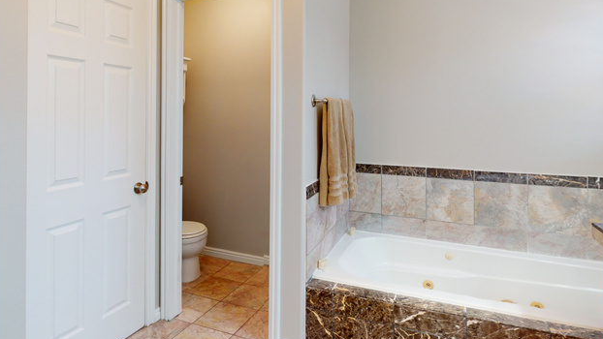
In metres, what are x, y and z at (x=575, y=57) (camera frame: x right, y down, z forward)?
(1.60, -0.66, 2.34)

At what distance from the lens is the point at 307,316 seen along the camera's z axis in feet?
6.73

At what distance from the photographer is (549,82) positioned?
2401 millimetres

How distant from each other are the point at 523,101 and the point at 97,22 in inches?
96.8

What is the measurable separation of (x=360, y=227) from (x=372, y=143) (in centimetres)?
62

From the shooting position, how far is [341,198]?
227cm

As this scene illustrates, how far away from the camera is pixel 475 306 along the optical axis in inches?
71.8

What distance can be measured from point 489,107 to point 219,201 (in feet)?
7.48

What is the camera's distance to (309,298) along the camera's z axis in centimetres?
204

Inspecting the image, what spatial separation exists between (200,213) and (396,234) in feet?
5.94

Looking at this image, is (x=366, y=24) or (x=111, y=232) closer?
(x=111, y=232)

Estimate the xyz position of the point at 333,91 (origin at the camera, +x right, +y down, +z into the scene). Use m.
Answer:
(0.20, -0.50, 2.49)

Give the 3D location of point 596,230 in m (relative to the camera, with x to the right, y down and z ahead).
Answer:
(1.09, 0.22, 1.49)

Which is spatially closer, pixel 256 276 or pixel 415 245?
pixel 415 245

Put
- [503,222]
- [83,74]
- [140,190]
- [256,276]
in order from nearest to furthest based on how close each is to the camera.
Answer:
[83,74]
[140,190]
[503,222]
[256,276]

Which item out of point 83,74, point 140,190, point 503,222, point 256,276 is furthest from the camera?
point 256,276

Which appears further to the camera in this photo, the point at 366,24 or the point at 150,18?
the point at 366,24

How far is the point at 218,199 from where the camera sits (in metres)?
3.51

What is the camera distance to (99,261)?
77.2 inches

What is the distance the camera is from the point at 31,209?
162cm

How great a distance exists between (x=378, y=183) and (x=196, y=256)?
149cm

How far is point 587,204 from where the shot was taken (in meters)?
2.38

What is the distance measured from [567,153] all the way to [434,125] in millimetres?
770
